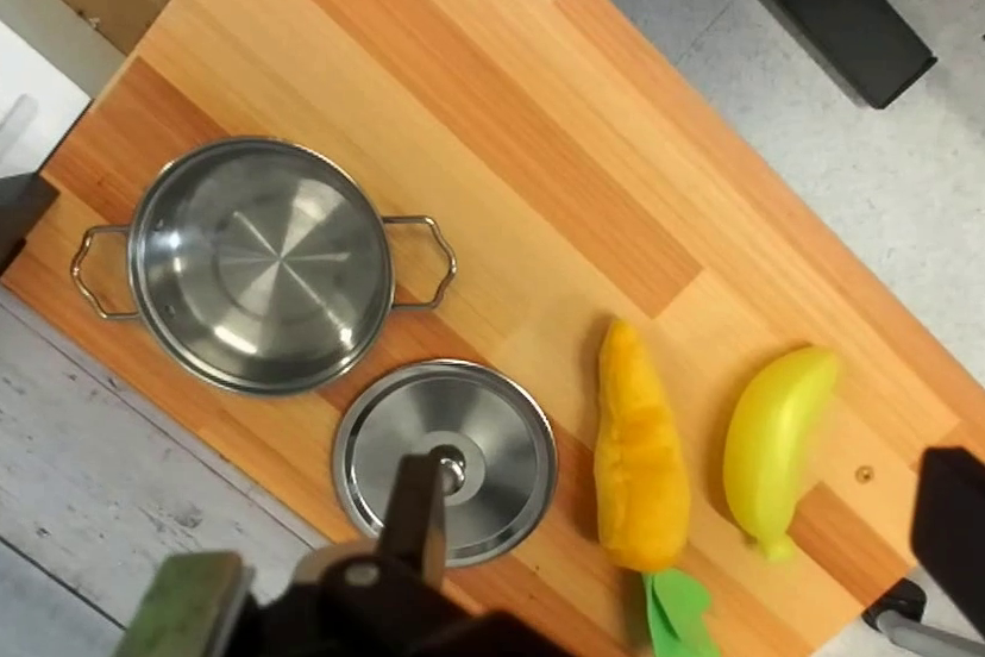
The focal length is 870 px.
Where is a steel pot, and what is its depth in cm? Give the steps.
Location: (257, 229)
Endpoints: (201, 376), (325, 158)
Span in the image = √((325 - 201)² + (376 - 158)²) = 251 px
Actual span ≈ 9.9 cm
Distance = focal length · actual span / span in the image = 870 · 9.9 / 251 = 34.3 cm
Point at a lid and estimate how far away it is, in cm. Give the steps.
Location: (447, 411)
Endpoints: (342, 418), (550, 498)
Span in the image = √((550 - 342)² + (498 - 418)²) = 223 px
Actual span ≈ 9.6 cm
Distance = focal length · actual span / span in the image = 870 · 9.6 / 223 = 37.5 cm
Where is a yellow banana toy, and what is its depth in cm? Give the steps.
Location: (786, 395)
Endpoints: (749, 533), (796, 351)
Span in the image = √((796 - 749)² + (533 - 351)²) = 188 px
Actual span ≈ 8.1 cm
Distance = focal length · actual span / span in the image = 870 · 8.1 / 188 = 37.5 cm
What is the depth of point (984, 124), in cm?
93.9
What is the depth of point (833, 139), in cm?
95.2
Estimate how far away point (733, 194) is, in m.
0.353
